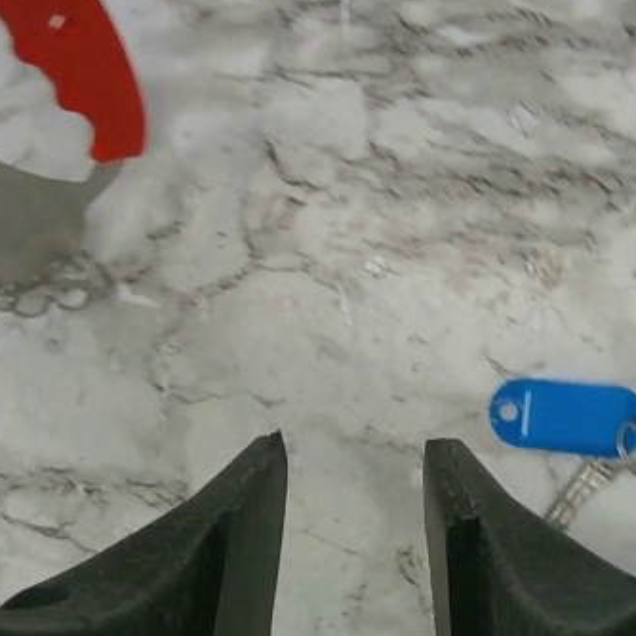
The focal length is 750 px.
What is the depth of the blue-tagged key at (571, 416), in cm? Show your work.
Actual size ≈ 2.1 cm
Edge pixels: (568, 452), (574, 383)
Size in pixels = √((574 - 568)² + (452 - 383)²) = 69 px
Depth = focal length · actual size / size in pixels = 750 · 2.1 / 69 = 22.8 cm
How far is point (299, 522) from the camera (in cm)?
25.9
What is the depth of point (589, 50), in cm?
24.1
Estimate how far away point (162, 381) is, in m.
0.278
